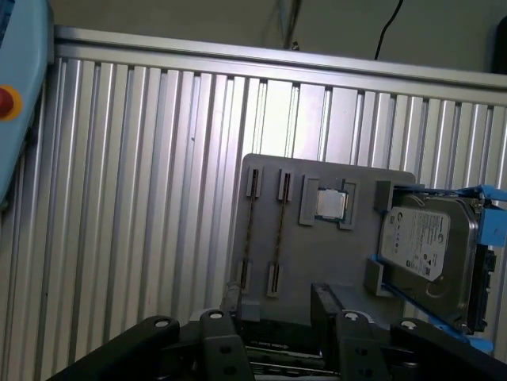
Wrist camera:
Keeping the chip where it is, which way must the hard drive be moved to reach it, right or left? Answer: left
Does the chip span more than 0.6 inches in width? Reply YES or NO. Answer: YES
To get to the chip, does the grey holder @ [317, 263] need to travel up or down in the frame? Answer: up
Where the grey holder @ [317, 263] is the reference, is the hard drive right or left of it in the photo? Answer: right
